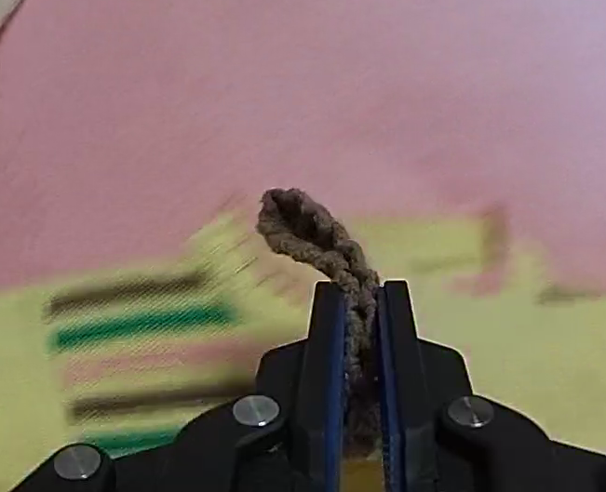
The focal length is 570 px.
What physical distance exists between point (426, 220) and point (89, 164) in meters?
0.154

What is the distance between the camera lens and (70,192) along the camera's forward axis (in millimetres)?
233

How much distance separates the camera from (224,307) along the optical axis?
0.698 ft

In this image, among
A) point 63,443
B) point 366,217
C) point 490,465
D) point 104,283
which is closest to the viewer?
point 490,465

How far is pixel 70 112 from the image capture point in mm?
251

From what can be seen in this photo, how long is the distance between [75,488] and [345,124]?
0.238m

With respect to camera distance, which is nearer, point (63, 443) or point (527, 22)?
point (63, 443)

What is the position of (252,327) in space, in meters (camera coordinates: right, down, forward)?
(-0.019, 0.031, 0.213)

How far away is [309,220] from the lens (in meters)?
0.136

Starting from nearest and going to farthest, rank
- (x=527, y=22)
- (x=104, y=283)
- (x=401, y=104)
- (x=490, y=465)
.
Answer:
(x=490, y=465)
(x=104, y=283)
(x=401, y=104)
(x=527, y=22)

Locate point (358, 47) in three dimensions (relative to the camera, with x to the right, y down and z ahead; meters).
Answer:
(0.031, -0.110, 0.305)

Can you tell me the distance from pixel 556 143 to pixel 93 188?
9.83 inches

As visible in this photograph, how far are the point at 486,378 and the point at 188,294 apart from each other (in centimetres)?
12.4

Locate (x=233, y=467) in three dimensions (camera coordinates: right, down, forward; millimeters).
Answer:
(-9, 30, 72)

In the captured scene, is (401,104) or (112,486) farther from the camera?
(401,104)

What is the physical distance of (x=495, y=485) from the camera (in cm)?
6.5

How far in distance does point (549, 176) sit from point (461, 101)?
0.065 meters

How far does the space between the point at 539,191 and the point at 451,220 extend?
0.214 feet

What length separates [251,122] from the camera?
268mm

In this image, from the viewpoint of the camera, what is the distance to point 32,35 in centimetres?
26.4

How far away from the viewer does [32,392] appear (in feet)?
0.593

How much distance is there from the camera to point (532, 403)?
0.735 feet

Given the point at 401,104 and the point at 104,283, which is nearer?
the point at 104,283
